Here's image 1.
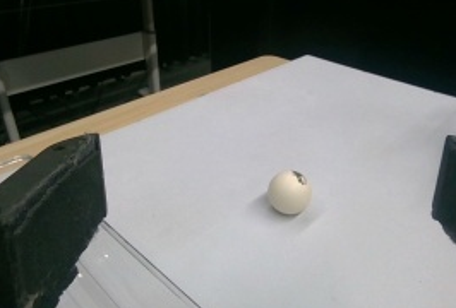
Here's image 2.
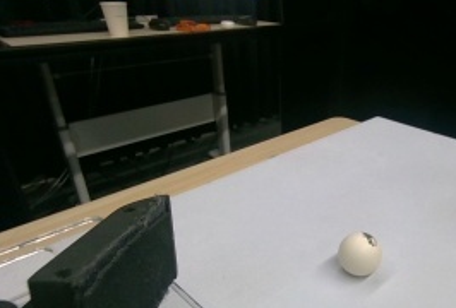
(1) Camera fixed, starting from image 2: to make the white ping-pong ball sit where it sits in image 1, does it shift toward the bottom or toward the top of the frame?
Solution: Toward the top.
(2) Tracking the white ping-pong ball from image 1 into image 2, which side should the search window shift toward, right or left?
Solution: Right.
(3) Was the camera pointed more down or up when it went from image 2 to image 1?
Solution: Down.
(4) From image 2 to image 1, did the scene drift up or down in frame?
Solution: Up.
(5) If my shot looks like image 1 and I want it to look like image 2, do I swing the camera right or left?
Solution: Left.
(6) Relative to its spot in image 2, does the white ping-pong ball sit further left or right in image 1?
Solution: Left.
